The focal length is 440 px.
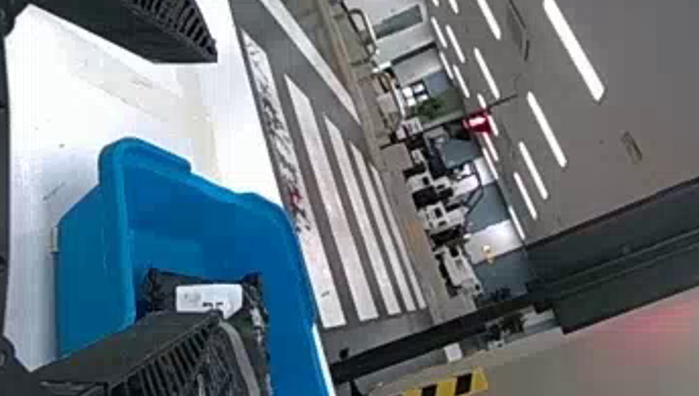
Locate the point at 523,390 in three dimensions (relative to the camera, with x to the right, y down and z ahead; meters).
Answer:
(0.838, 0.930, 2.091)

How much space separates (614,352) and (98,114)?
2.31m

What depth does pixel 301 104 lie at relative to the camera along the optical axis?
4.05m

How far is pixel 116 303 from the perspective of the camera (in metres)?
0.23

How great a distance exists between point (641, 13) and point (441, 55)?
487.5 centimetres

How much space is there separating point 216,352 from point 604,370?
2228 mm

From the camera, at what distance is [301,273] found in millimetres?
455

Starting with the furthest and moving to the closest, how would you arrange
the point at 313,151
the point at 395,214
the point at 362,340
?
the point at 395,214 → the point at 313,151 → the point at 362,340

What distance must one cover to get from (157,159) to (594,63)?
461.8 cm

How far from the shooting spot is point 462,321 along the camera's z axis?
1551mm

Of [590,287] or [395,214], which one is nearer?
[590,287]

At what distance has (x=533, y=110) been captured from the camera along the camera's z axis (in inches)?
246.31

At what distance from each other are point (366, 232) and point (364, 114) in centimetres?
306.1

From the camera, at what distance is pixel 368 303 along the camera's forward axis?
3704 mm

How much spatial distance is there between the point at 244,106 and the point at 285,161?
2.39 m

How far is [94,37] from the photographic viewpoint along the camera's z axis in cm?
41.6

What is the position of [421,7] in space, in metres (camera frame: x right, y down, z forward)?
(1.297, -3.427, 7.721)

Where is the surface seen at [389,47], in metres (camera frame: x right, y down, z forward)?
(0.732, -2.756, 7.961)

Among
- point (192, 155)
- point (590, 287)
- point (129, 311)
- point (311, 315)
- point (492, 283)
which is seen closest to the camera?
point (129, 311)

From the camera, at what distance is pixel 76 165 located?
336 millimetres

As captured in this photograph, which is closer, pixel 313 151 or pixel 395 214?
pixel 313 151

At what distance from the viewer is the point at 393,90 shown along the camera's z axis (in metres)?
7.90

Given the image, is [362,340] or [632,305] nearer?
[632,305]
